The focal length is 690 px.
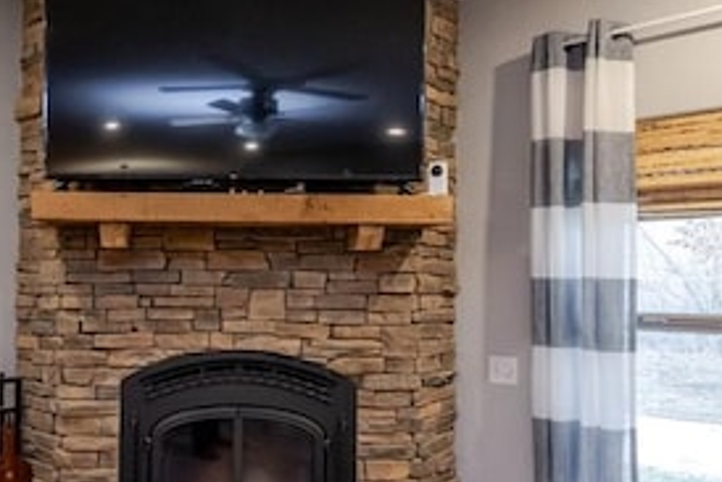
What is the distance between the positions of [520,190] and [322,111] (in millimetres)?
835

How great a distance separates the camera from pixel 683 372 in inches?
99.5

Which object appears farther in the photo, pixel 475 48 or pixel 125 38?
pixel 475 48

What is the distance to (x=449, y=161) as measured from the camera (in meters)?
2.80

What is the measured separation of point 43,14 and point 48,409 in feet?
4.71

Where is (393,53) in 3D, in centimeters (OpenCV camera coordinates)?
(8, -63, 244)

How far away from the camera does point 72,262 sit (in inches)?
93.1

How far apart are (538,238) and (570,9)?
2.74 ft

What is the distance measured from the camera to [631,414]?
2.40 m

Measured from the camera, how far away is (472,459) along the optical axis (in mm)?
2772

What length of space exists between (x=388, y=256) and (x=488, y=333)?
1.71ft

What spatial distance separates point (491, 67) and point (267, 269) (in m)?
1.17

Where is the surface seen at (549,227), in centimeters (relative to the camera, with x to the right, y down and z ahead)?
(60, -4, 251)

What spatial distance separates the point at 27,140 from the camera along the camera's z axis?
2.48m

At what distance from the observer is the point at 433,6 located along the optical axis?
275 centimetres

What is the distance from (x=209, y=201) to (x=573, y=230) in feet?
4.00

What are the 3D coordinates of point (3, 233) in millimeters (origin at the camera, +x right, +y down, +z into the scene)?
(-1398, -33, 2465)

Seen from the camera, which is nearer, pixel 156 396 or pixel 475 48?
pixel 156 396

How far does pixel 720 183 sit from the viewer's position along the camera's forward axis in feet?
7.94

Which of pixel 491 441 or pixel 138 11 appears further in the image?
pixel 491 441

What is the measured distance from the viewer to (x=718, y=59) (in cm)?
244
